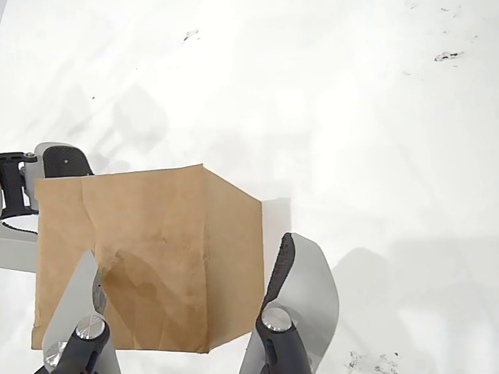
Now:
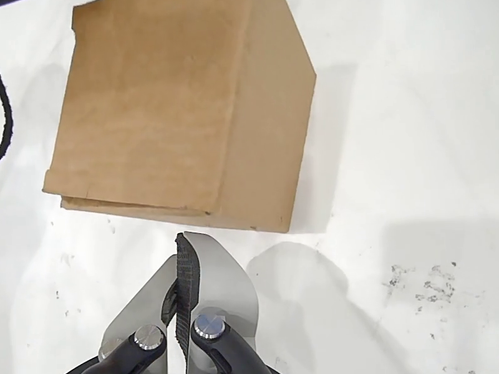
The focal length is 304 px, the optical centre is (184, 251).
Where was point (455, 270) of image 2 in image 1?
[397, 359]
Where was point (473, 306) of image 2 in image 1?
out of view
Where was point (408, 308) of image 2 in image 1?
out of view
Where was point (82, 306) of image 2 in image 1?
hidden
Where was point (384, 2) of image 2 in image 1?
[344, 139]
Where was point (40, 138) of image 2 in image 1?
hidden
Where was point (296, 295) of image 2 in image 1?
hidden
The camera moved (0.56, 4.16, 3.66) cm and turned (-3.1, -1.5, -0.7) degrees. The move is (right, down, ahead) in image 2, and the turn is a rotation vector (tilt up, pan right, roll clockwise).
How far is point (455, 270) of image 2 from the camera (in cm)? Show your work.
Same point in image 1: (397, 359)
Lens distortion: too large to triangulate
Depth ≈ 11.3 cm
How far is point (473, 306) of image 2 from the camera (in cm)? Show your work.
Same point in image 1: out of view, so can't triangulate
Depth ≈ 10.9 cm
